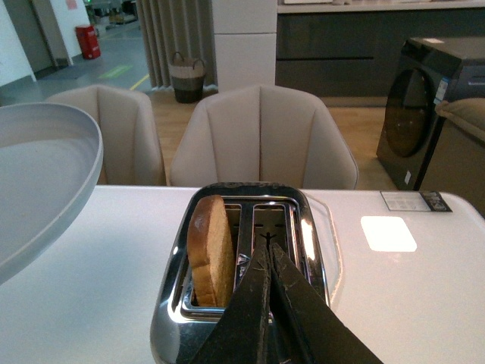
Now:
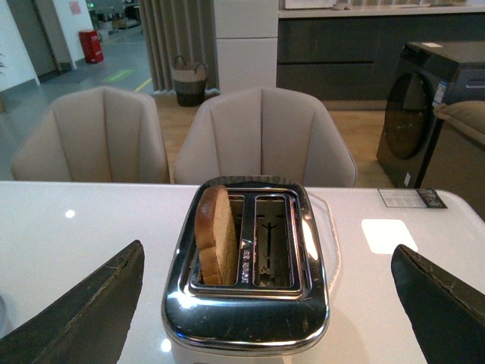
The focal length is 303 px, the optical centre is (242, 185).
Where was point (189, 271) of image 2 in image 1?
[182, 289]
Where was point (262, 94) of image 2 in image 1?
[261, 92]
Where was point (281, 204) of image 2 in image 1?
[280, 213]
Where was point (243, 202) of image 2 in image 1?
[240, 212]
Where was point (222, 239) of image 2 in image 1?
[217, 254]
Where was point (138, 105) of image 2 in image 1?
[133, 104]
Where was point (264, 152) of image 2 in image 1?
[262, 153]
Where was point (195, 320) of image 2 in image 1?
[187, 348]
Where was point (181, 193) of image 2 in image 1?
[177, 196]
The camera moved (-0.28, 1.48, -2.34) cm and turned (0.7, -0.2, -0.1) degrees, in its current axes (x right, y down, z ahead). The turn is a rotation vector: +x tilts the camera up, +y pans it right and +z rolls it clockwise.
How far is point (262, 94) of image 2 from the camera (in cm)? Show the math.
Match in image 1: (261, 92)
Lens distortion: small
Without the rotation = (261, 92) rotated by (-0.7, 0.2, 0.1) degrees = (262, 96)
Disparity in y = 96 - 94 = 2 px, too small to triangulate
Estimated depth ≈ 88.9 cm
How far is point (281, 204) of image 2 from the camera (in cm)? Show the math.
Match in image 1: (280, 213)
Lens distortion: small
Without the rotation = (280, 213) rotated by (-0.7, 0.2, 0.1) degrees = (281, 217)
Disparity in y = 217 - 204 = 13 px
Pixels from centre = 217 - 185 = 32 px
Depth = (focal length · move down - pixels from centre · move ahead) / disparity = (303 · 1.48 - 32 · (-2.34)) / 13 = (448.44 - (-74.88)) / 13 = 523.32 / 13 = 40.3 cm
